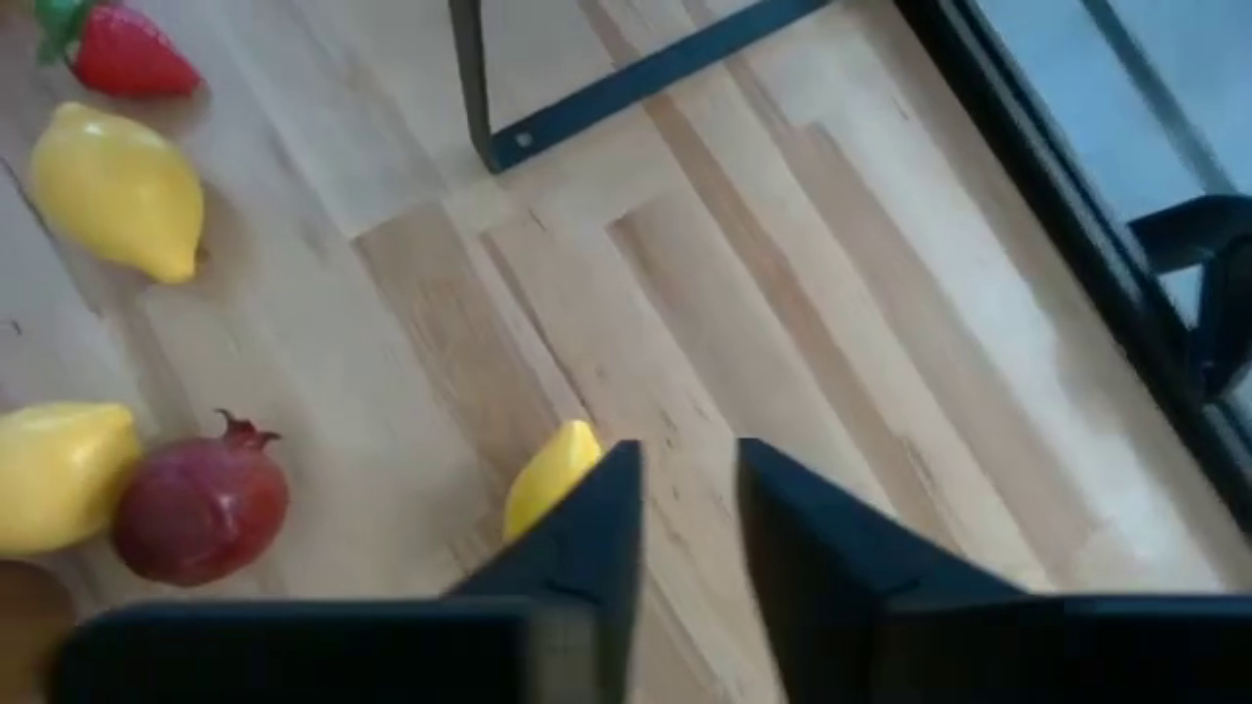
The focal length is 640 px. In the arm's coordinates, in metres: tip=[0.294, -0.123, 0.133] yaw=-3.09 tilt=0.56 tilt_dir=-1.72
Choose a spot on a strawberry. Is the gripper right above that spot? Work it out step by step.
Strawberry: pixel (118, 57)
Spot straight below the gripper: (617, 467)
Error right in the image ≈ -0.183 m
Error up in the image ≈ 0.141 m
Image right, in the arm's axes = (cos(yaw), sin(yaw)) = (cos(-3.09), sin(-3.09)) = (-0.999, -0.052)
Image up, in the arm's axes = (-sin(yaw), cos(yaw)) = (0.052, -0.999)
Move = error right × image right + error up × image up = -0.183 × (-0.999, -0.052) + 0.141 × (0.052, -0.999) = (0.190, -0.131) m
New position = tip + move = (0.294, -0.123) + (0.190, -0.131) = (0.484, -0.254) m
Distance to move = √(0.190² + (-0.131)²) = 0.231 m
Lined up (within 0.02 m)? 0.231 ≥ 0.02, so no
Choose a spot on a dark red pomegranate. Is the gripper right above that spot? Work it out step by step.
Dark red pomegranate: pixel (198, 511)
Spot straight below the gripper: (617, 467)
Error right in the image ≈ -0.132 m
Error up in the image ≈ -0.014 m
Image right, in the arm's axes = (cos(yaw), sin(yaw)) = (cos(-3.09), sin(-3.09)) = (-0.999, -0.052)
Image up, in the arm's axes = (-sin(yaw), cos(yaw)) = (0.052, -0.999)
Move = error right × image right + error up × image up = -0.132 × (-0.999, -0.052) + (-0.014) × (0.052, -0.999) = (0.131, 0.021) m
New position = tip + move = (0.294, -0.123) + (0.131, 0.021) = (0.425, -0.102) m
Distance to move = √(0.131² + 0.021²) = 0.133 m
Lined up (within 0.02 m)? 0.133 ≥ 0.02, so no
